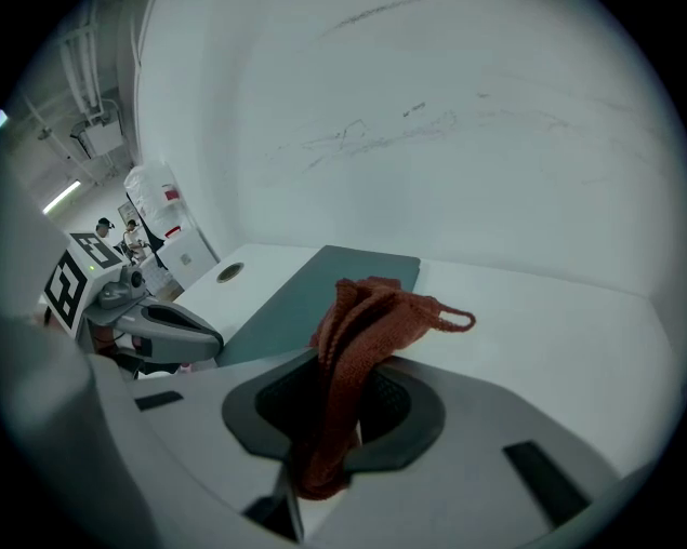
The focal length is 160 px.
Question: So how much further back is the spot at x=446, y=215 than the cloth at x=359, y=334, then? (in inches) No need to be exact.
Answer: Approx. 3in

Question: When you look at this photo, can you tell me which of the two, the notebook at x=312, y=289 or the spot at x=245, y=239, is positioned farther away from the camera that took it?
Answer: The spot at x=245, y=239

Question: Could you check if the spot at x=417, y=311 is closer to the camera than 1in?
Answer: No

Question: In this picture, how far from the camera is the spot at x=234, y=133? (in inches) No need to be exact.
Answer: Approx. 9in

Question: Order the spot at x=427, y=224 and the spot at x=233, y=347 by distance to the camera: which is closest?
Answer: The spot at x=233, y=347

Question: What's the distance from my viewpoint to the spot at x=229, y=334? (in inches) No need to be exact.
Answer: Approx. 7in

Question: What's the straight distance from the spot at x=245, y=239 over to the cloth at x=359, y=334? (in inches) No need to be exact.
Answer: Approx. 21in

